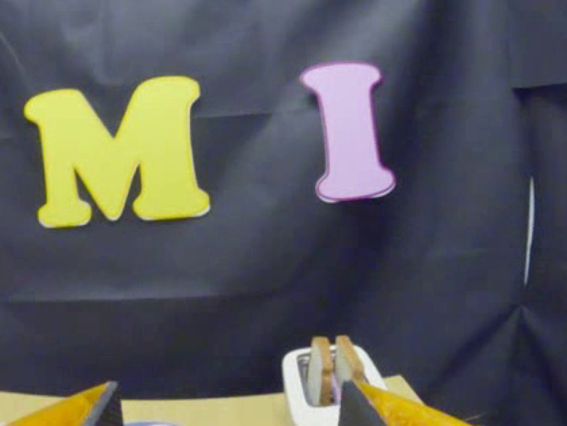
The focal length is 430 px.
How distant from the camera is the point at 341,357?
20.93 inches

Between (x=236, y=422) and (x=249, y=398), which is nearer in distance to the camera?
(x=236, y=422)

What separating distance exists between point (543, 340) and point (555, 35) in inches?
29.16

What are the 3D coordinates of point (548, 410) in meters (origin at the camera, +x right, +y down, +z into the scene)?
(0.606, 0.502, 0.728)

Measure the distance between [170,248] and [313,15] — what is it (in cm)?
61.7

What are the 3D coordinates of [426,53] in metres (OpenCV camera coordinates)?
(0.312, -0.385, 0.833)

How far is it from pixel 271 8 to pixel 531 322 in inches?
37.95

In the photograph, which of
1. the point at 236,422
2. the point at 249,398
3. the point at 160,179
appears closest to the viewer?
the point at 236,422

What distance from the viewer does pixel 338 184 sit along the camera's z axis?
2.752 ft

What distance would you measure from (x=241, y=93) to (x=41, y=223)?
0.491 m

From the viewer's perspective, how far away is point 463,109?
0.847m

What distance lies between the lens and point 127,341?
79.4 cm

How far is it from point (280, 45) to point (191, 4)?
0.206 m

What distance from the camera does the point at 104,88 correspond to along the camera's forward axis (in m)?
0.753

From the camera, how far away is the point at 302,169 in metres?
0.830

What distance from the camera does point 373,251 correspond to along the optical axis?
2.871 feet

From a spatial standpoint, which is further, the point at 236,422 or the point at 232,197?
the point at 232,197

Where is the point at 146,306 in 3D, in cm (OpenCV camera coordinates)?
(-26.3, 21.1, 79.6)

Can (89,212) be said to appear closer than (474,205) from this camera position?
Yes

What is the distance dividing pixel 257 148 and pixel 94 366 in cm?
60.8

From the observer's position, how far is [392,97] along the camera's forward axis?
836mm

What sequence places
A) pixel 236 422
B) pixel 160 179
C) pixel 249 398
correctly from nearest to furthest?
pixel 236 422, pixel 249 398, pixel 160 179

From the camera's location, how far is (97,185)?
77.2cm
